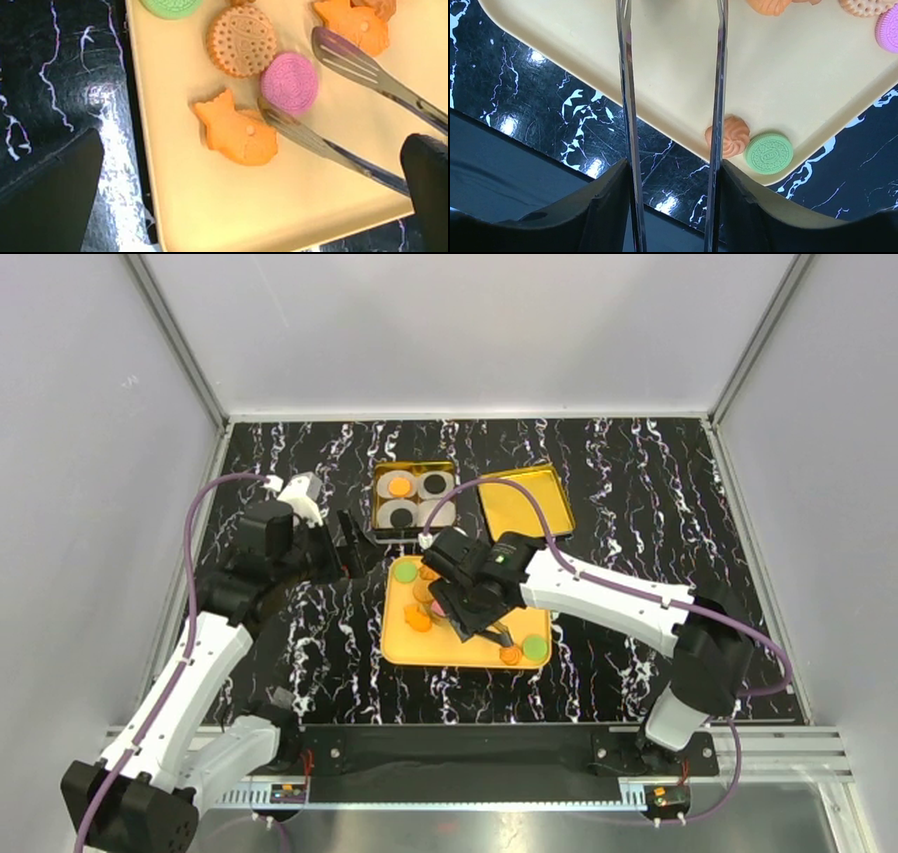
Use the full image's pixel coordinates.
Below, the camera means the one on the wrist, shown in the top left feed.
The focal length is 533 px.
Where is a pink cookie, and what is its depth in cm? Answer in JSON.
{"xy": [290, 82], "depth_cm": 36.5}
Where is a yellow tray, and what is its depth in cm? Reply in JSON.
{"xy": [230, 221], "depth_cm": 34.9}
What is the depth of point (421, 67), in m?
0.431
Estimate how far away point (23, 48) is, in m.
0.297
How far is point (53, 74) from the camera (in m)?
0.303
